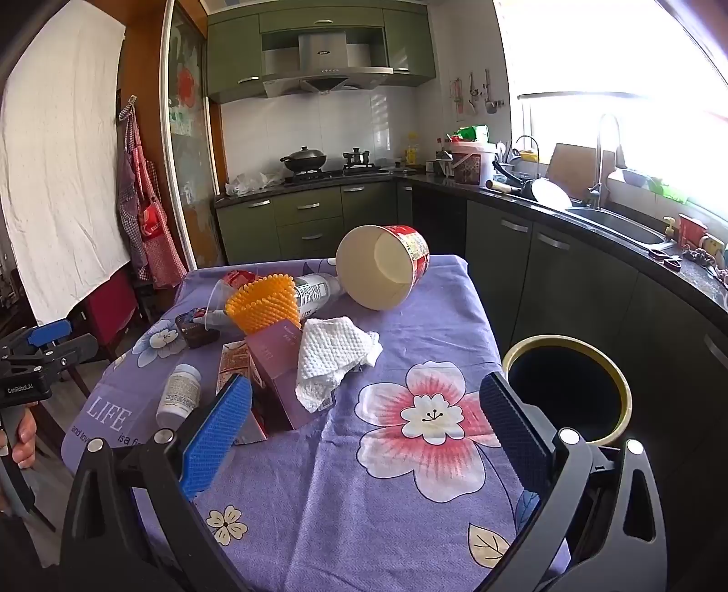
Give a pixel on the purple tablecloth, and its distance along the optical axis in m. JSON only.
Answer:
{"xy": [410, 524], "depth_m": 0.163}

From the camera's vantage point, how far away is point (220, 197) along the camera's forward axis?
172.4 centimetres

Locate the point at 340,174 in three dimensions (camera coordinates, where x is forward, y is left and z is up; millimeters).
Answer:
(1894, 155, 919)

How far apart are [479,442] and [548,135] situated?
5.436 ft

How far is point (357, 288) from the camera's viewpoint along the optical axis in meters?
0.46

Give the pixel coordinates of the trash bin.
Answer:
(624, 383)

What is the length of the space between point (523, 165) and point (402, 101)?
4.502 feet

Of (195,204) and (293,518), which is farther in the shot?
(195,204)

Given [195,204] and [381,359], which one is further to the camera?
[195,204]

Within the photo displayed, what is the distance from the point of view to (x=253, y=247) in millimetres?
1842

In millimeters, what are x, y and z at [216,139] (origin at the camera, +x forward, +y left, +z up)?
(1700, 1126, 1253)

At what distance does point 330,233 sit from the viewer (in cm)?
192.6

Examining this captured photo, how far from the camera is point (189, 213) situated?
1.26 m

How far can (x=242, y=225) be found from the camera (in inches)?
69.01

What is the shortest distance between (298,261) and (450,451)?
47.9cm

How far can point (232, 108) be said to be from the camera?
1.73 meters

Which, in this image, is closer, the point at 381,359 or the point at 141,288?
the point at 381,359

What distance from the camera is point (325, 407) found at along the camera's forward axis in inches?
10.65

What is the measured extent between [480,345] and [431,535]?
24.4 centimetres
